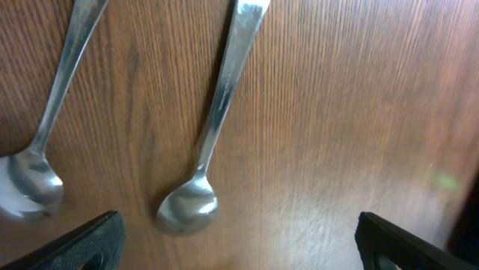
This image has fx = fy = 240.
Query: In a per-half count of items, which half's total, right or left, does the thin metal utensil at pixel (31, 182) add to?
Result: left
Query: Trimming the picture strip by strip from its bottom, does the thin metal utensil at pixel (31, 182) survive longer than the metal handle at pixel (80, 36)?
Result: no
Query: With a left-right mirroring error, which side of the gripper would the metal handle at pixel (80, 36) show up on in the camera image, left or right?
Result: right
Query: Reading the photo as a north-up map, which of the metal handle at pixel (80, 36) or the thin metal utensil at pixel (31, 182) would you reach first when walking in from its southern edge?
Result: the thin metal utensil
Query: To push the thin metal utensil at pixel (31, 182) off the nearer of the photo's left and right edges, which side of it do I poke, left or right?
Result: right
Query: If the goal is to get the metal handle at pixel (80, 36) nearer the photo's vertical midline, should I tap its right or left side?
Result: left
